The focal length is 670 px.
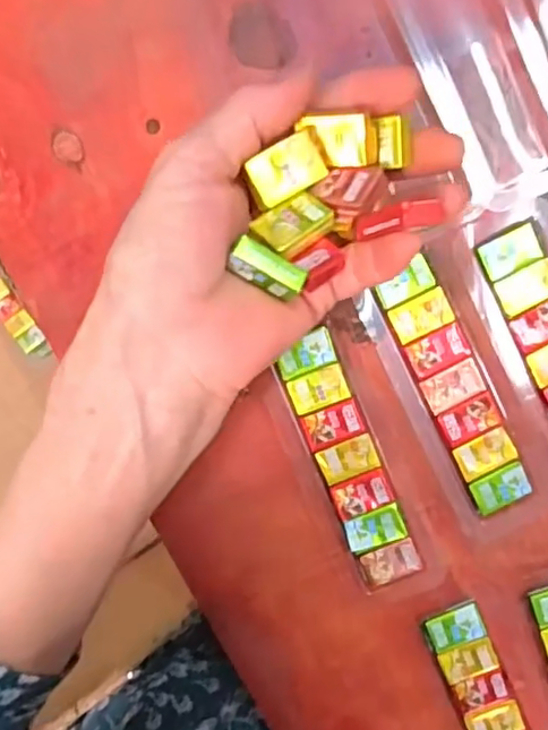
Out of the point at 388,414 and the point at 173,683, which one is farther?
the point at 173,683

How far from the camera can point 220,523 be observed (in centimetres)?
30.4

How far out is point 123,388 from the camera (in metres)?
0.21

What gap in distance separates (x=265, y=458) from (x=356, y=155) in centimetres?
14.0

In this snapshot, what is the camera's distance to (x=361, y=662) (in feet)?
1.00

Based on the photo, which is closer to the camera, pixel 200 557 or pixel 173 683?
pixel 200 557

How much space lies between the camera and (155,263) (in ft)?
0.66

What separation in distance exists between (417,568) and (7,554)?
0.550 feet

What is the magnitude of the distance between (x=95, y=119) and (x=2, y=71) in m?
0.04

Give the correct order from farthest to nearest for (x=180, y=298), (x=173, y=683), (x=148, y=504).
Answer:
(x=173, y=683)
(x=148, y=504)
(x=180, y=298)

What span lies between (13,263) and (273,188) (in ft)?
0.47

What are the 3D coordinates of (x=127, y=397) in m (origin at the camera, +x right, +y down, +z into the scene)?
(-0.045, 0.011, 0.214)

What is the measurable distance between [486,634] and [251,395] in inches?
6.03

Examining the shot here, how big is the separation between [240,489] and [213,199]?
14.2 centimetres

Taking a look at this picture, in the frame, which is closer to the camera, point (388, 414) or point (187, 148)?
point (187, 148)

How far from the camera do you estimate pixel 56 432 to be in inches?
8.90

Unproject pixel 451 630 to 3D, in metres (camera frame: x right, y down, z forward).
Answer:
(0.081, 0.122, 0.291)

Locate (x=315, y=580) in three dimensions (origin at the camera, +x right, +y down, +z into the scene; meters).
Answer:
(0.020, 0.101, 0.304)

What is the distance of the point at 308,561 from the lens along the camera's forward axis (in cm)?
30.4

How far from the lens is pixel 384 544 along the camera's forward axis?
291 millimetres

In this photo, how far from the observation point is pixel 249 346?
0.22 metres

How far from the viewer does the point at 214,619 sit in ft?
1.01

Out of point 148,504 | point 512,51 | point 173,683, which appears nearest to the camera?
point 148,504
